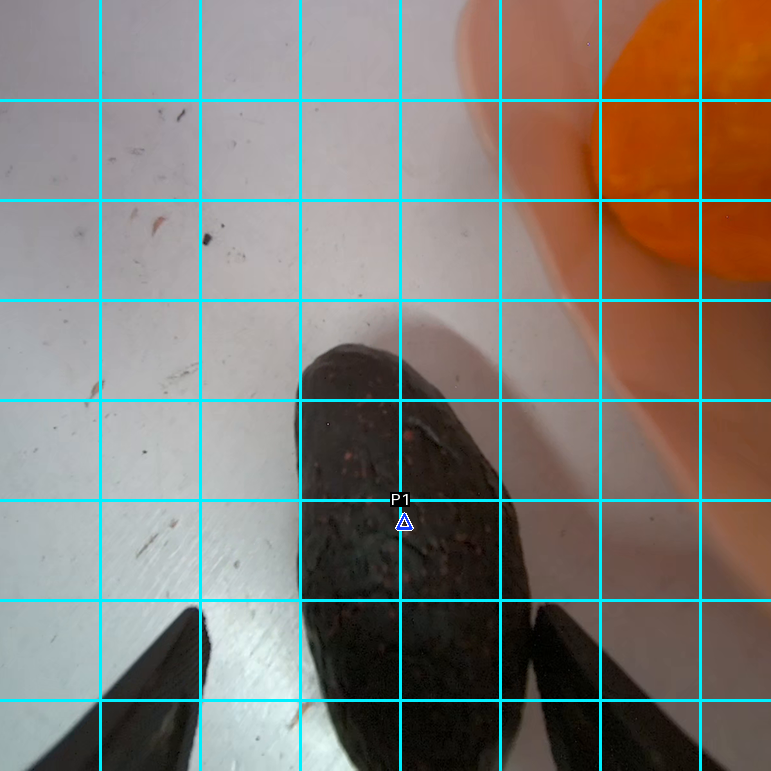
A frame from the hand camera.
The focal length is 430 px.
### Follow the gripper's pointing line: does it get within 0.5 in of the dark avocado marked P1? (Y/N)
N

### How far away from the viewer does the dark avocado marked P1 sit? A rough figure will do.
The depth is 3 in.

